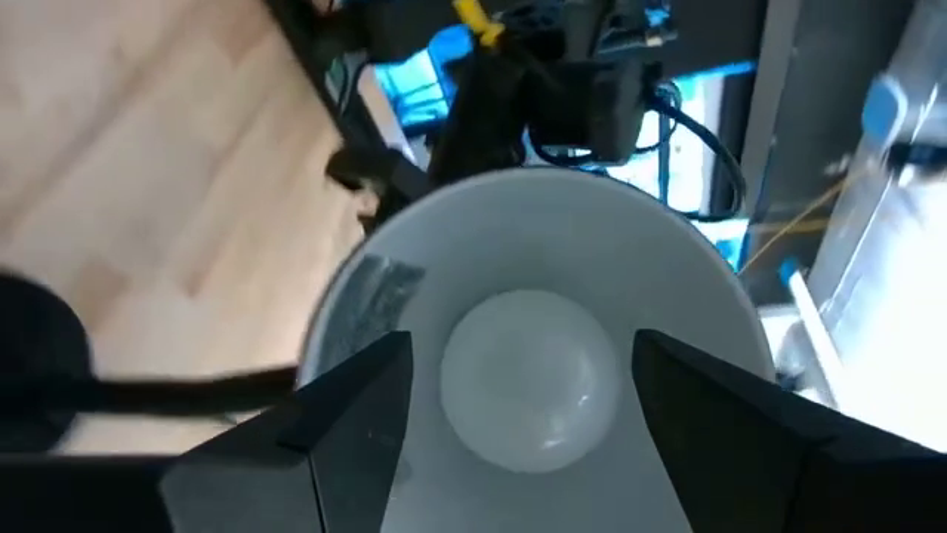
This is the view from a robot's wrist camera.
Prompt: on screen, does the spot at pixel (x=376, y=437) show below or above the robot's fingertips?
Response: below

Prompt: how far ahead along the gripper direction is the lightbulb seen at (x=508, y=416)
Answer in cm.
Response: 4.4

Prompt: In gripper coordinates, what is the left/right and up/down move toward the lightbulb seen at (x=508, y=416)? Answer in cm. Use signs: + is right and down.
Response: [-0.1, 5.2]

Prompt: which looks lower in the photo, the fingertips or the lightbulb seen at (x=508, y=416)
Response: the lightbulb seen at (x=508, y=416)

